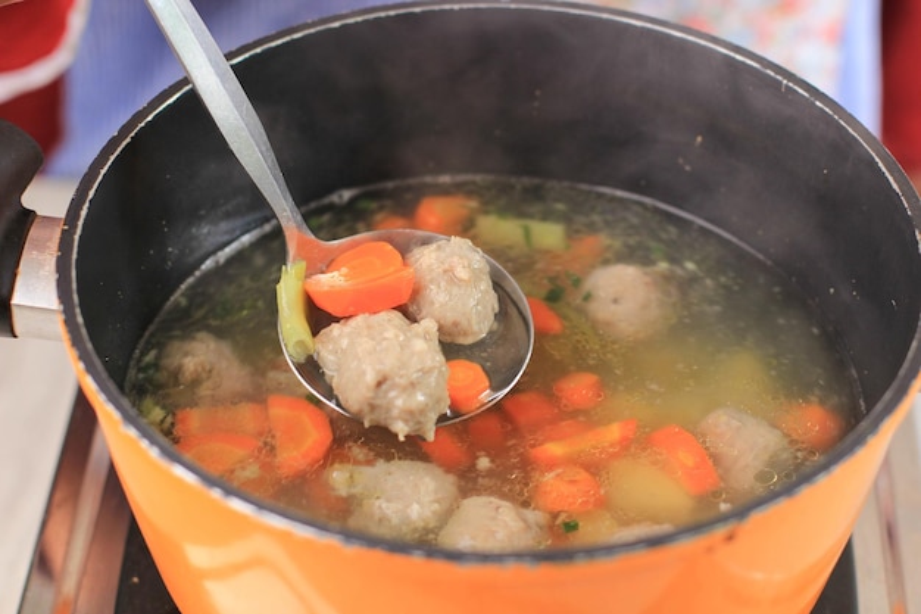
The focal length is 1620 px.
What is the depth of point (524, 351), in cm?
44.3
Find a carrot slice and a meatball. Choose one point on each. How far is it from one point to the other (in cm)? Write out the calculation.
Carrot slice: pixel (362, 281), depth: about 43.2 cm
Meatball: pixel (386, 371), depth: about 39.8 cm
Offset across the image: about 2.4 cm
Depth offset = 43.2 - 39.8 = 3.4 cm
Distance = sqrt(offset across the image^2 + depth offset^2) = sqrt(2.4^2 + 3.4^2) = 4.2 cm
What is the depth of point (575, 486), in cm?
40.8
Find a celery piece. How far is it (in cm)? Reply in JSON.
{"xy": [294, 312], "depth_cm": 43.2}
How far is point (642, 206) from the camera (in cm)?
51.1
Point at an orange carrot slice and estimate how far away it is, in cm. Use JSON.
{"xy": [586, 445], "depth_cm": 42.2}
